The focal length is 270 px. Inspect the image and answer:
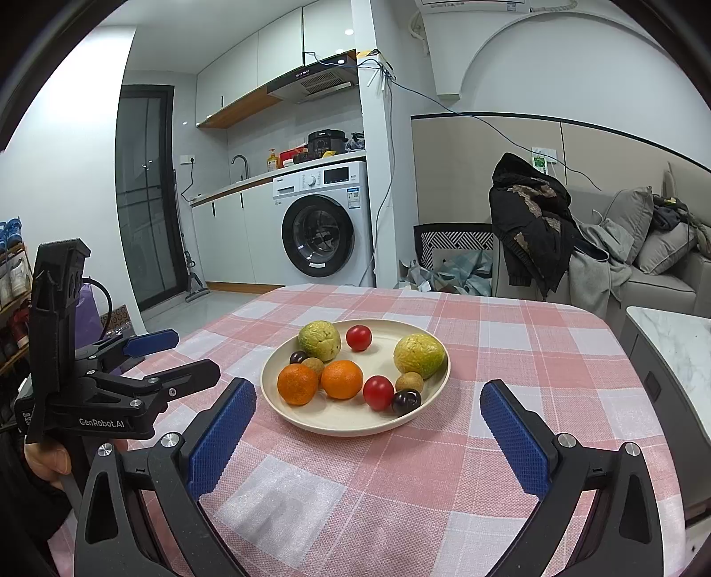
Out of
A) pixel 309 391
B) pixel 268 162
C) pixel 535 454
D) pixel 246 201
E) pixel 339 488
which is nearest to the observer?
pixel 535 454

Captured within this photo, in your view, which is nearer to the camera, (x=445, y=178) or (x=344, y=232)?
(x=344, y=232)

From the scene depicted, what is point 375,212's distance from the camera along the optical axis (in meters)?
1.507

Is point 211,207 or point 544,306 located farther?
point 211,207

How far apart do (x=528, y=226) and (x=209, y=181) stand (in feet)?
10.458

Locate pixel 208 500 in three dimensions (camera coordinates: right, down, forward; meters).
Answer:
(-0.131, 0.159, 0.152)

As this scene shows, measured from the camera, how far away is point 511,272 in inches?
41.21

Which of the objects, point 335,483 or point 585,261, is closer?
point 335,483

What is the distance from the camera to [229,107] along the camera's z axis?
1963 mm

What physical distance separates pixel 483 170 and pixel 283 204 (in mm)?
1597

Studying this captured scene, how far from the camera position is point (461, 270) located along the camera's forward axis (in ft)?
6.474

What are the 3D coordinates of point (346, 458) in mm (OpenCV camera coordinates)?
(-19, 127, 203)

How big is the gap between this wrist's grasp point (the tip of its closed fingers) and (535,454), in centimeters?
8.4

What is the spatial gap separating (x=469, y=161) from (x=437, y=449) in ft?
7.559

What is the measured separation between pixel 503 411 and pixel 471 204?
229.6 centimetres

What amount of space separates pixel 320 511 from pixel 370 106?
1714 millimetres

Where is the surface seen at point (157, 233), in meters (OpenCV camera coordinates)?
(-2.132, -0.747, 2.064)

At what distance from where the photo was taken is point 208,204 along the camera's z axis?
2211mm

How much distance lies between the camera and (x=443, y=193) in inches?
82.36

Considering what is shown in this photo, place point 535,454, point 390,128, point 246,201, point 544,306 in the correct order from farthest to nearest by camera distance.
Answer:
point 246,201 → point 390,128 → point 544,306 → point 535,454

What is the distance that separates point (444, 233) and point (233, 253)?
187.9 centimetres

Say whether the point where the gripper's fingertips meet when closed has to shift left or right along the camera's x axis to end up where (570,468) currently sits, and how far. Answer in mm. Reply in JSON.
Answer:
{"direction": "right", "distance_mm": 54}

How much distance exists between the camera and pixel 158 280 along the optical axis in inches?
84.28

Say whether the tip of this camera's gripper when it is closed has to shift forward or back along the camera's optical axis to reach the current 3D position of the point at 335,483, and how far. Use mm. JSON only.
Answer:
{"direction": "forward", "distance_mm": 50}

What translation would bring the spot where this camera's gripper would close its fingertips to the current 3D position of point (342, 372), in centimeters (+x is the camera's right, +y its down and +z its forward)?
(-2.7, 2.7, 13.1)

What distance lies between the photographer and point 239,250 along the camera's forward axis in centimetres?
221.3

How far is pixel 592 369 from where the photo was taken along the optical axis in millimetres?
253
